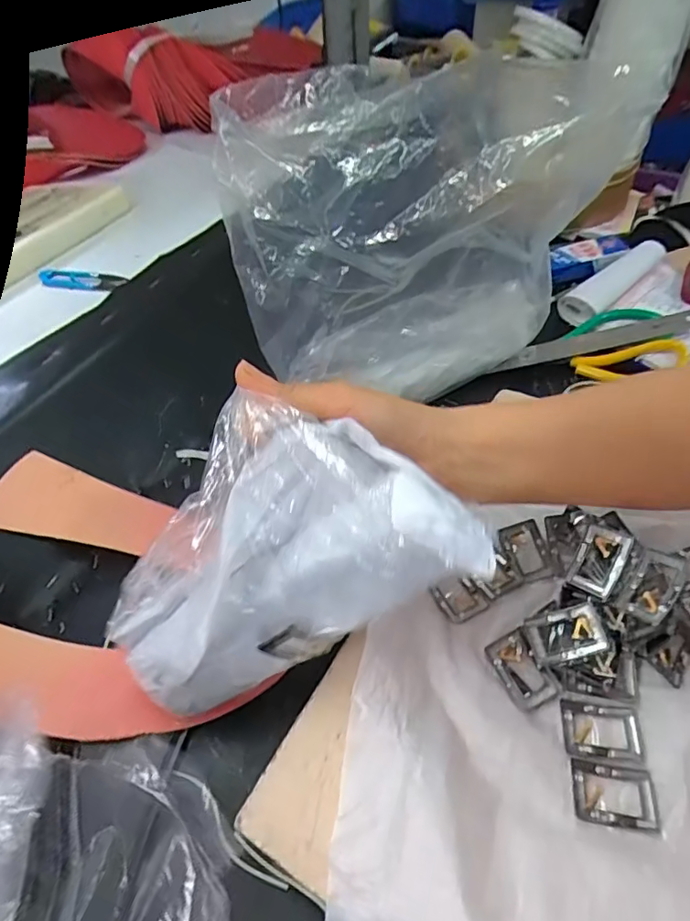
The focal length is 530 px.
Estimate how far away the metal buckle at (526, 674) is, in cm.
32.3
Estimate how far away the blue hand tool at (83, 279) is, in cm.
57.4
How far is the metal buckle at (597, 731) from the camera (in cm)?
30.2
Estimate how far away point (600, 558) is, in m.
0.331
